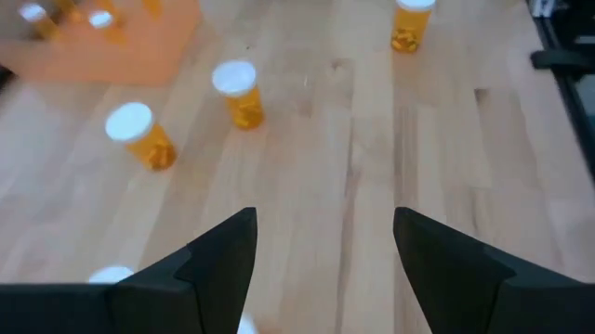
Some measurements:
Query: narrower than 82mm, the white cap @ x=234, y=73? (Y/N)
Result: Y
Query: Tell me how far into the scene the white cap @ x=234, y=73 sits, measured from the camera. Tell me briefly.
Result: Around 305mm.
